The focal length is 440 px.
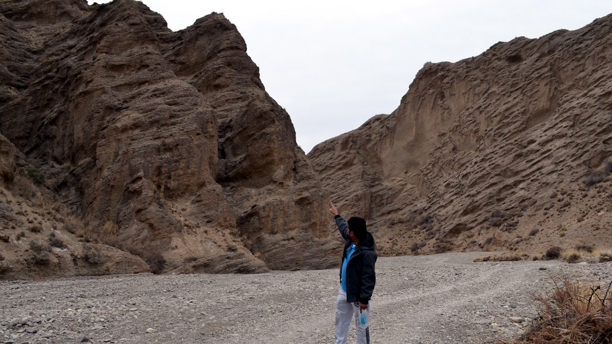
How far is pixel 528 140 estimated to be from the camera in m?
38.0

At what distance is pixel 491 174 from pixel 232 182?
24964 millimetres

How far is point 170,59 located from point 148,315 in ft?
71.1

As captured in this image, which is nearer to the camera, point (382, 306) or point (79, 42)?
point (382, 306)

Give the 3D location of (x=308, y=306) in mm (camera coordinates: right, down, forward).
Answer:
(57, 3101, 10172)

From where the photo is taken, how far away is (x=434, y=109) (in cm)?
5072

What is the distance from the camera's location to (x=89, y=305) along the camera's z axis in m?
8.91

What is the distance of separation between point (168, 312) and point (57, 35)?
24628 mm

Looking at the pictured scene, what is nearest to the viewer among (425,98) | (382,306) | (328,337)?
(328,337)

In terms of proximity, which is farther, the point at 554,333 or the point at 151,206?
the point at 151,206

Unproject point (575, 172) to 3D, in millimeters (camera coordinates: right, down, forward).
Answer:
(19572, 16, 32125)

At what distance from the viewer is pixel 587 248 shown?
21.8 metres

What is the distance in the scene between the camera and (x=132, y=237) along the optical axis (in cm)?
1695

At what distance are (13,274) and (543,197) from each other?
32539 millimetres

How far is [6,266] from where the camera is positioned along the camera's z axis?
12000mm

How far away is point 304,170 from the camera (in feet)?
81.3

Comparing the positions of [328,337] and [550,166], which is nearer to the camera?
[328,337]

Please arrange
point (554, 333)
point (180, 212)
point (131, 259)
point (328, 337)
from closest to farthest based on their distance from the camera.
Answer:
point (554, 333), point (328, 337), point (131, 259), point (180, 212)

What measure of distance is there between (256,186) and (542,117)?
1134 inches

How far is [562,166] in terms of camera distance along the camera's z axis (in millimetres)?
33344

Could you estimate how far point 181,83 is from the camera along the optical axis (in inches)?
870

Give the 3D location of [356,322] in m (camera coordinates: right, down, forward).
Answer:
(0.62, 1.87, 5.47)

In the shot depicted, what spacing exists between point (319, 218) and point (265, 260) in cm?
424
